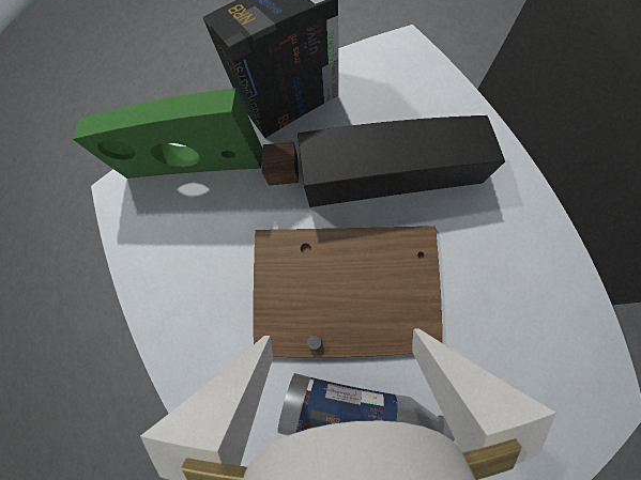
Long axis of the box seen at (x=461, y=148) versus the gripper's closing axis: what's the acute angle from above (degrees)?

6

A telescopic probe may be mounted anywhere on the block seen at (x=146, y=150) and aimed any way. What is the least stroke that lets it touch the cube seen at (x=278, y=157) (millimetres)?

8

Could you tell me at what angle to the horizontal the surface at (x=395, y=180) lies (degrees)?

90

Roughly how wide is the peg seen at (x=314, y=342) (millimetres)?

13

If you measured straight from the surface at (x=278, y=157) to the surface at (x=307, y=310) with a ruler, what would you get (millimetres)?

151

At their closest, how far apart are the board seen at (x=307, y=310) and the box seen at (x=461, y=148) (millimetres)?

24

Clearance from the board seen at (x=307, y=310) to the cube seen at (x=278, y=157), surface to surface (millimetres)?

51

